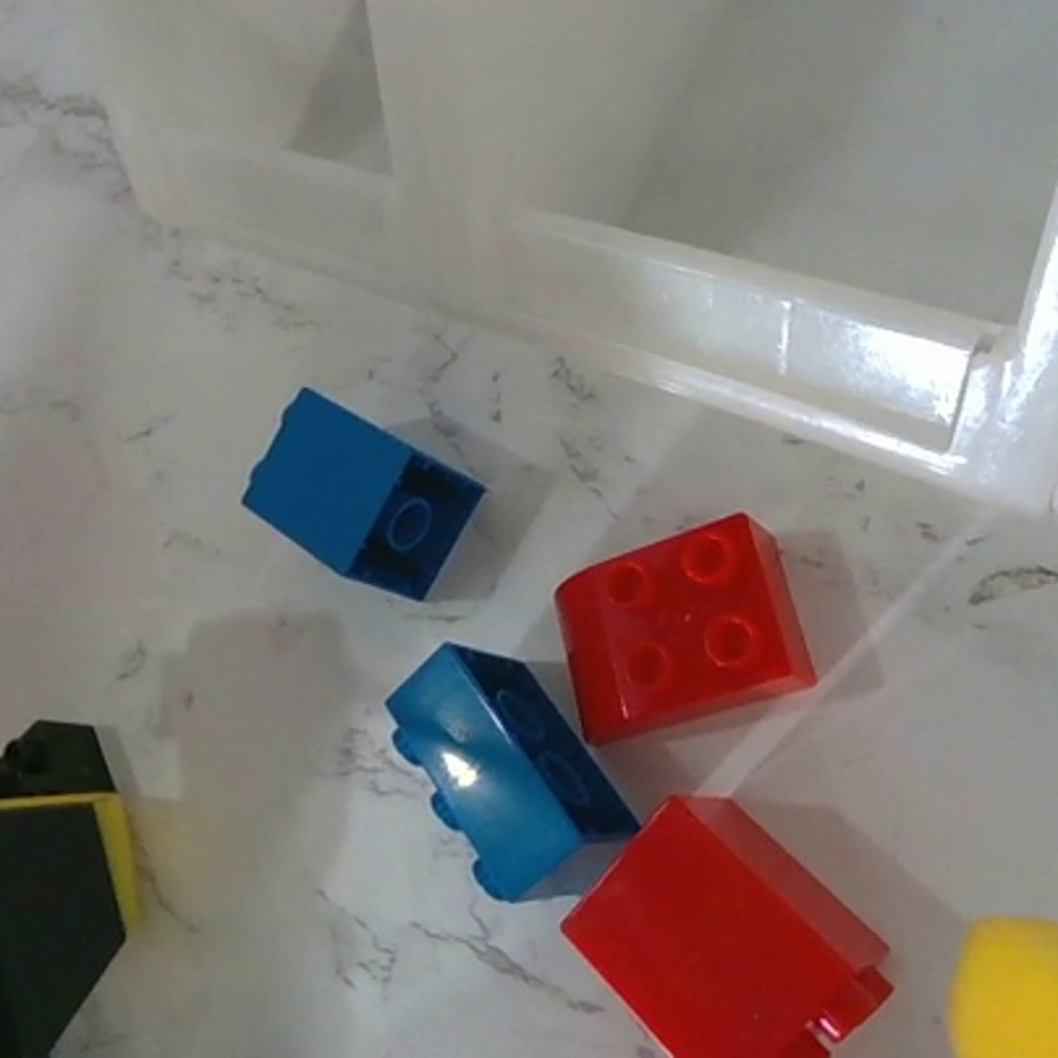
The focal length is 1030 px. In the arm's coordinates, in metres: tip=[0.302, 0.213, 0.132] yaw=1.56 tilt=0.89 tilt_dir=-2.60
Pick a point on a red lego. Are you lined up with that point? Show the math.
Red lego: pixel (734, 954)
Spot straight below the gripper: (746, 927)
Offset right in the picture ≈ -0.002 m
Offset up in the picture ≈ -0.005 m
Picture right, in the arm's axes = (cos(yaw), sin(yaw)) = (cos(1.56), sin(1.56)) = (0.011, 1.000)
Picture up, in the arm's axes = (-sin(yaw), cos(yaw)) = (-1.000, 0.011)
Move = offset right × picture right + offset up × picture up = -0.002 × (0.011, 1.000) + (-0.005) × (-1.000, 0.011) = (0.005, -0.002) m
Target = tip + move = (0.302, 0.213) + (0.005, -0.002) = (0.307, 0.211) m
Length of the move = √(0.005² + (-0.002)²) = 0.005 m
Lined up (within 0.02 m)? 0.005 < 0.02, so yes
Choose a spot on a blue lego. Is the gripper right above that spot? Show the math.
Blue lego: pixel (378, 509)
Spot straight below the gripper: (746, 927)
Offset right in the picture ≈ -0.071 m
Offset up in the picture ≈ 0.082 m
Picture right, in the arm's axes = (cos(yaw), sin(yaw)) = (cos(1.56), sin(1.56)) = (0.011, 1.000)
Picture up, in the arm's axes = (-sin(yaw), cos(yaw)) = (-1.000, 0.011)
Move = offset right × picture right + offset up × picture up = -0.071 × (0.011, 1.000) + 0.082 × (-1.000, 0.011) = (-0.083, -0.070) m
Target = tip + move = (0.302, 0.213) + (-0.083, -0.070) = (0.219, 0.143) m
Length of the move = √((-0.083)² + (-0.070)²) = 0.109 m
Lined up (within 0.02 m)? 0.109 ≥ 0.02, so no
